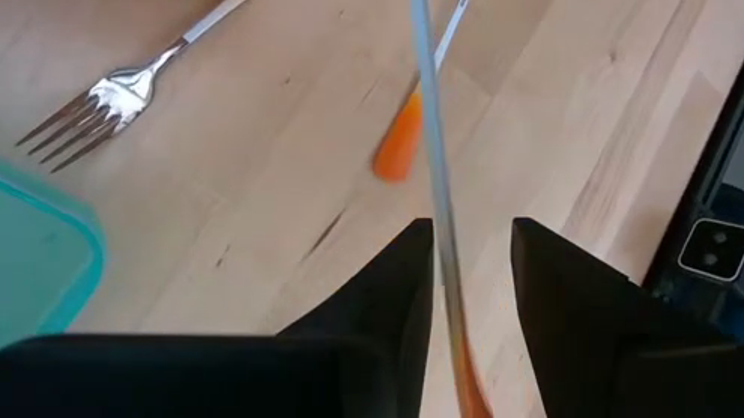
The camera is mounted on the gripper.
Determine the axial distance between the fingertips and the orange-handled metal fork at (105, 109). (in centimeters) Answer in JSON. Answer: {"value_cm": 11.0}
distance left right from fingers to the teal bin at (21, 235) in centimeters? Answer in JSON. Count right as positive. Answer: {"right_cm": -18.0}
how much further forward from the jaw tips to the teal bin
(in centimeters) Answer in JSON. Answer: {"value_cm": 8.1}
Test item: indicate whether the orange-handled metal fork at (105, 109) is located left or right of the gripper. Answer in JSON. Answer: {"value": "left"}
